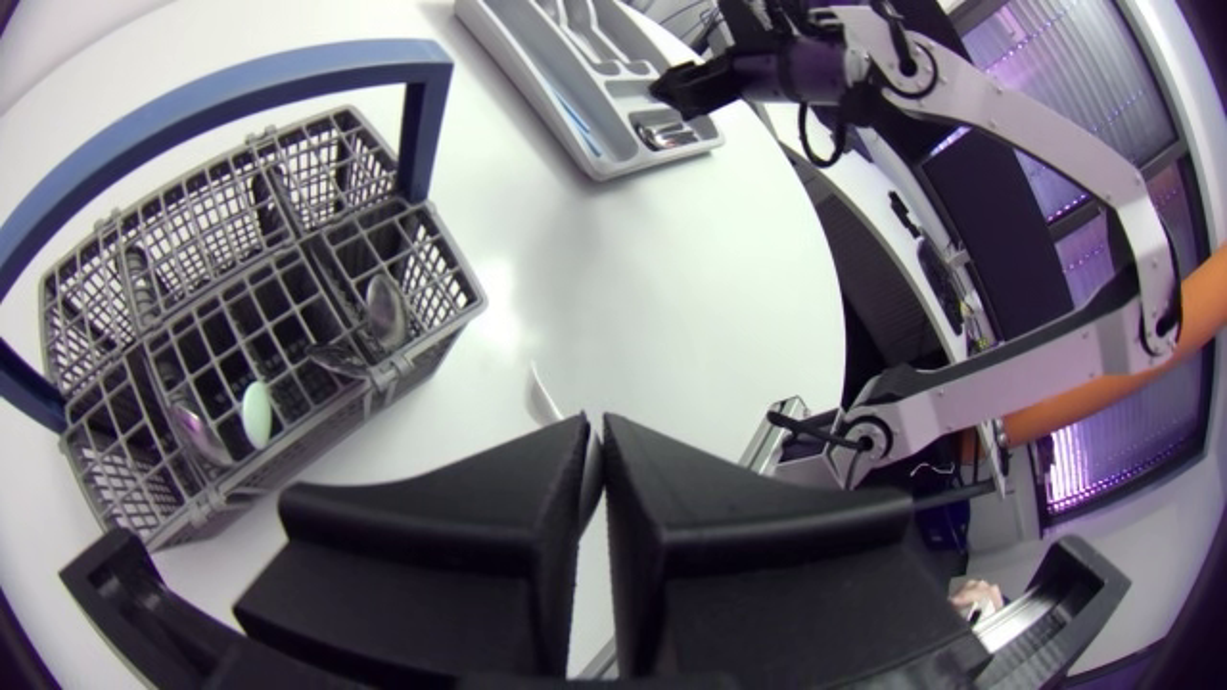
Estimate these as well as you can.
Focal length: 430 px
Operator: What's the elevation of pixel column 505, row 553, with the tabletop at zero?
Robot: 25.7 cm
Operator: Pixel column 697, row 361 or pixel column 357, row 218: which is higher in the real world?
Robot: pixel column 357, row 218
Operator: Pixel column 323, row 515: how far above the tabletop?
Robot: 24.7 cm
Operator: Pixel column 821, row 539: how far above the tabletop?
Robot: 27.2 cm
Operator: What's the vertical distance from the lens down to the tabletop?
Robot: 29.9 cm
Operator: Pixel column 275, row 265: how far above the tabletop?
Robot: 12.4 cm
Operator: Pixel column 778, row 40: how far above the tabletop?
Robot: 23.8 cm
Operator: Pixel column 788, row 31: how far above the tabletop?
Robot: 24.9 cm
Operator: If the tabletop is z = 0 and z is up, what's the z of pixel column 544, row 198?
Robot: 0.0 cm
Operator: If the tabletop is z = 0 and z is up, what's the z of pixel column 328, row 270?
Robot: 11.4 cm
